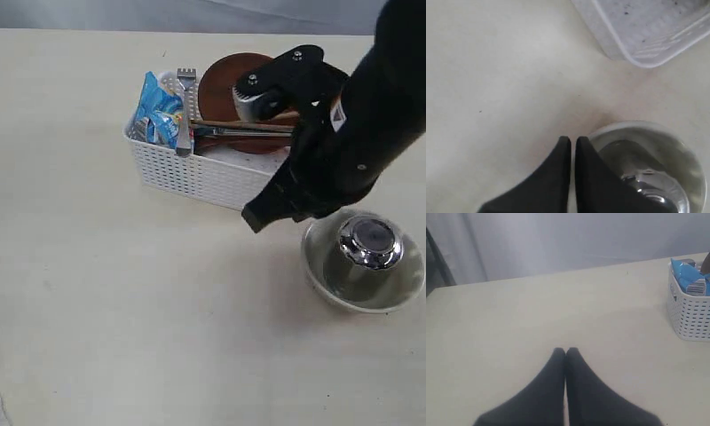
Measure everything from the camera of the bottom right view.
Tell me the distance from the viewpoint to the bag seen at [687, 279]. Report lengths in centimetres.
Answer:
36.5 centimetres.
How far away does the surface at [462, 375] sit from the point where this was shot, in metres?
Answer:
0.375 metres.
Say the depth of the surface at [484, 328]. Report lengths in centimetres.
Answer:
48.2 centimetres.
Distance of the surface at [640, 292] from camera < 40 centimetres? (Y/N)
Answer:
N.
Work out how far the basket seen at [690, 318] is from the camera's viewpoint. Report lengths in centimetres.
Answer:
36.0 centimetres.
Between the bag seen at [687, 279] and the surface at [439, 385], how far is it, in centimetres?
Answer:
44.4 centimetres.
